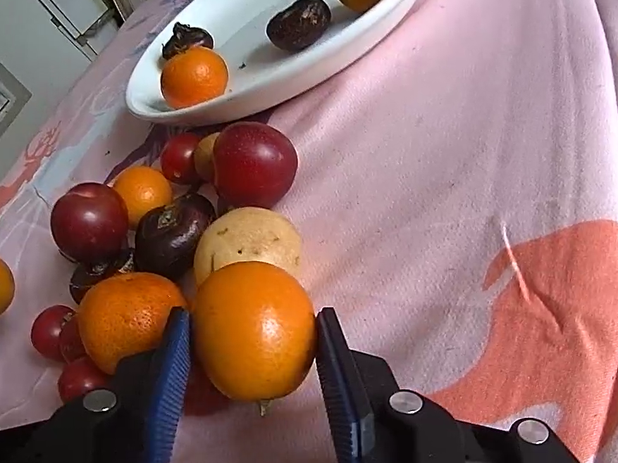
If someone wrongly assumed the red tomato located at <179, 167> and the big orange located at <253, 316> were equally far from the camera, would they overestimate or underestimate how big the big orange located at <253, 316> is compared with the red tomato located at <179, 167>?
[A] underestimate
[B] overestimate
B
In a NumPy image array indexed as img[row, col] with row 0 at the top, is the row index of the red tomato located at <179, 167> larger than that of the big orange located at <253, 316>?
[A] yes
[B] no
B
